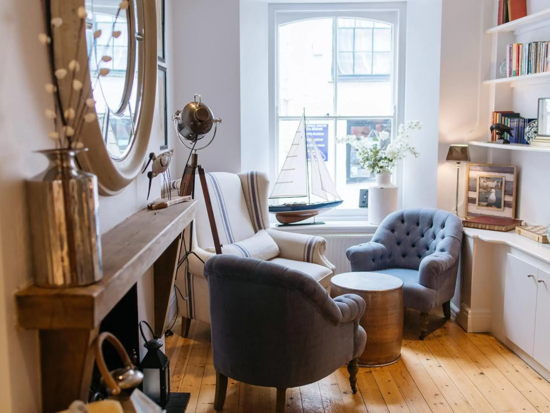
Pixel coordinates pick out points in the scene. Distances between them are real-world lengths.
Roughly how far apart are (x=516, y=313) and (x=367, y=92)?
2.41m

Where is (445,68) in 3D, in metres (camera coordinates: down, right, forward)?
(-1.05, 1.30, 4.41)

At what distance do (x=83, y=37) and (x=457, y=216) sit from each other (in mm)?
3459

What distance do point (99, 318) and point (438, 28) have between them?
12.9 ft

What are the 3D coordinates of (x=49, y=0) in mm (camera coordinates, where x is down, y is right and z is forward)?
(-483, -527, 1341)

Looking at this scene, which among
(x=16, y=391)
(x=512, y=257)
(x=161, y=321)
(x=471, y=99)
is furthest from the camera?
(x=471, y=99)

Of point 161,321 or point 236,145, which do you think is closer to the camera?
point 161,321

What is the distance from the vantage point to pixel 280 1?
4963mm

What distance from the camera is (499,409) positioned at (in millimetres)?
3002

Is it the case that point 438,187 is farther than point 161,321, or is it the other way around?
point 438,187

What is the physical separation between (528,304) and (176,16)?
10.6ft

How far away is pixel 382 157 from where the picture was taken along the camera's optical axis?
15.8 feet

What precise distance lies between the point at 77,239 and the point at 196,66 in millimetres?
3560

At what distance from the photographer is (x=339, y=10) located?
5098mm

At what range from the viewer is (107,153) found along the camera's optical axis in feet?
5.29

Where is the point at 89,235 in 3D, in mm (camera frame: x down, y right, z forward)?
(63, -399, 1235)

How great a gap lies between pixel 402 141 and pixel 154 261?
3.49 metres

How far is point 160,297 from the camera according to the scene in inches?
96.8

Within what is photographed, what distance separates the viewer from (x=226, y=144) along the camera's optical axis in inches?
182

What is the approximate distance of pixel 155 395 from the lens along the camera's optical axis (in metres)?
2.18

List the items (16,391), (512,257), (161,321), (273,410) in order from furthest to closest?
(512,257) → (273,410) → (161,321) → (16,391)

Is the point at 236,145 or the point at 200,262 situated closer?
the point at 200,262

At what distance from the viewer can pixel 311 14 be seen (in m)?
5.11
